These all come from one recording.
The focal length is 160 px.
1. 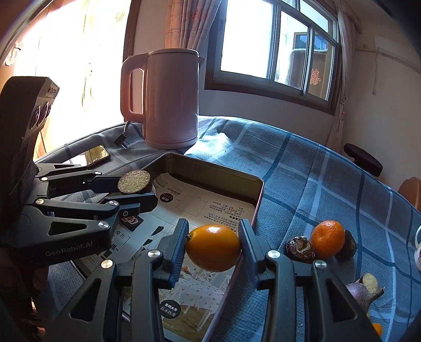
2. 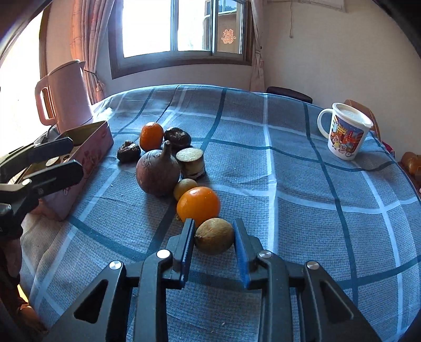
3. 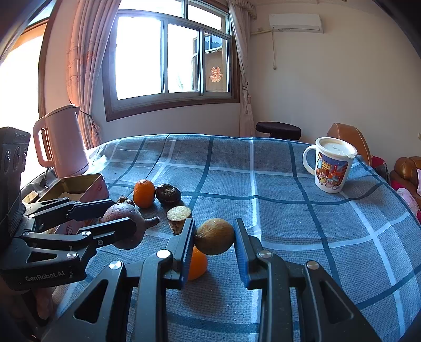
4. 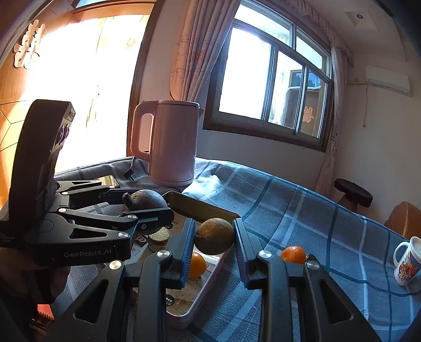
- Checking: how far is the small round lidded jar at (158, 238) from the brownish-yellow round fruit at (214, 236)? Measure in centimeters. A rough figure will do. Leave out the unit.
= 14
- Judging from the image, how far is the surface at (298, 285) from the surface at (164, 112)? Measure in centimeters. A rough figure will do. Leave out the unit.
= 41
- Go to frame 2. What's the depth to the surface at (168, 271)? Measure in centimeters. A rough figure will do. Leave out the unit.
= 7
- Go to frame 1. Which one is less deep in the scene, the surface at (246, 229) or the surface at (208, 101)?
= surface at (246, 229)
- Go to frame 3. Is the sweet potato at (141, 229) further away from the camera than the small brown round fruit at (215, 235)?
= Yes
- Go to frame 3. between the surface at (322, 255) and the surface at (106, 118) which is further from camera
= surface at (106, 118)
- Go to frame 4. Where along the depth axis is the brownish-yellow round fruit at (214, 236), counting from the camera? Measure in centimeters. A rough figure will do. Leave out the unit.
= 10
